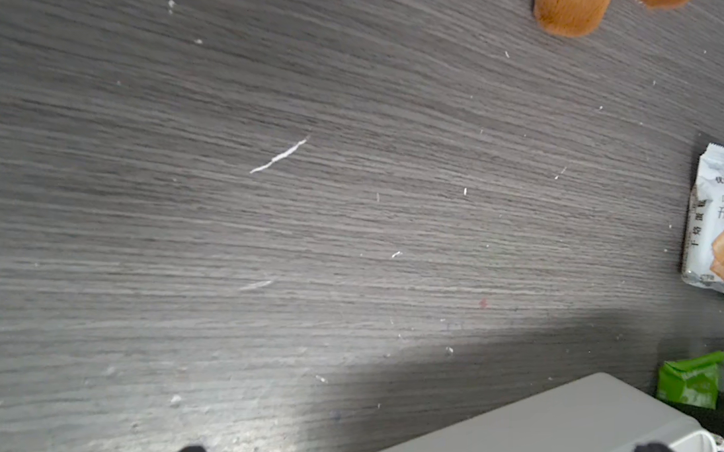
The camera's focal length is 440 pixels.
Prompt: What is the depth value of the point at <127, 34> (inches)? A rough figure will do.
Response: Approximately 6 in.

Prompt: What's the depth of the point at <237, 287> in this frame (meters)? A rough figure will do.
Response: Approximately 0.17 m.

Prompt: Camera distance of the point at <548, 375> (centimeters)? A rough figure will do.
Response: Approximately 23 cm.

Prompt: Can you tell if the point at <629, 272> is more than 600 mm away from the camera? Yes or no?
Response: No.

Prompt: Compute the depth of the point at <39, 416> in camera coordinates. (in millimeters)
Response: Approximately 154 mm.

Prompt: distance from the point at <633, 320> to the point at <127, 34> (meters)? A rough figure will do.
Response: Approximately 0.28 m.

